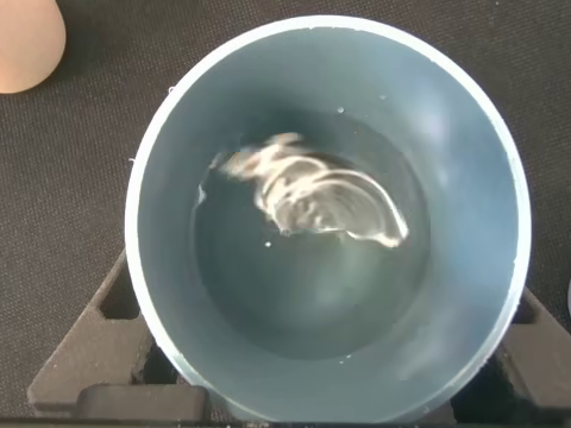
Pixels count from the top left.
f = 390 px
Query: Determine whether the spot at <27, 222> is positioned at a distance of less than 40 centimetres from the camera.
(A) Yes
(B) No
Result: A
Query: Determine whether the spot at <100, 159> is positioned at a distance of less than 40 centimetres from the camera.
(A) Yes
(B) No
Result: A
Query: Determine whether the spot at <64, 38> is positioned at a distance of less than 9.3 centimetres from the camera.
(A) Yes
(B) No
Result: B
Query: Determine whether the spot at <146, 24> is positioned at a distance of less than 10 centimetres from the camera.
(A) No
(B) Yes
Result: A
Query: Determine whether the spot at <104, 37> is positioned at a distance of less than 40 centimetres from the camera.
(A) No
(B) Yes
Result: B
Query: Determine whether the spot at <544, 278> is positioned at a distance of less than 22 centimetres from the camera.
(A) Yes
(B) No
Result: A
